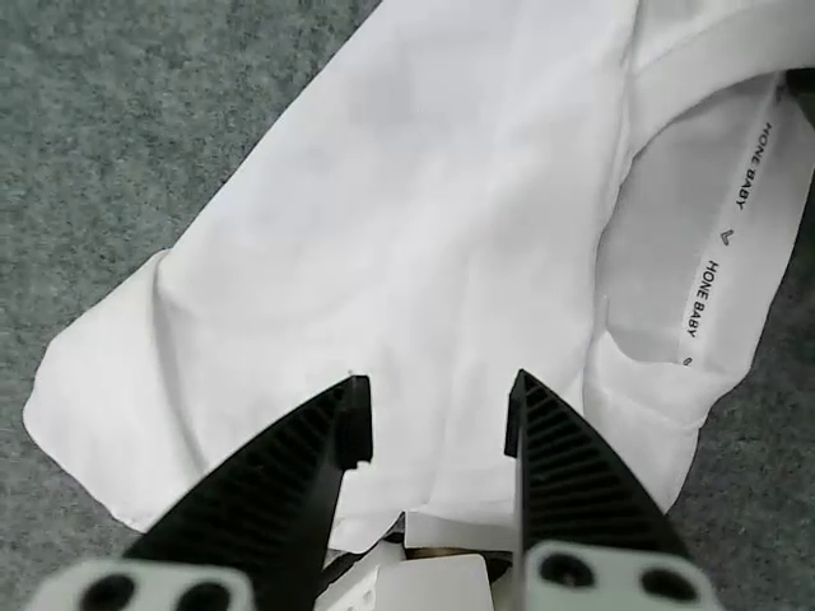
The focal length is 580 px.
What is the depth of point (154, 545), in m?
0.08
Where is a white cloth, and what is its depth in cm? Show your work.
Location: (403, 236)
Edge pixels: (297, 100), (614, 409)
Apparent size = √((614 − 297)² + (409 − 100)²) = 443 px
Physical size ≈ 16.4 cm
Distance from the camera = focal length × physical size / apparent size = 580 × 16.4 / 443 = 21.5 cm
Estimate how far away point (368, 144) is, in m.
0.20
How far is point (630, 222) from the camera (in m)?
0.21
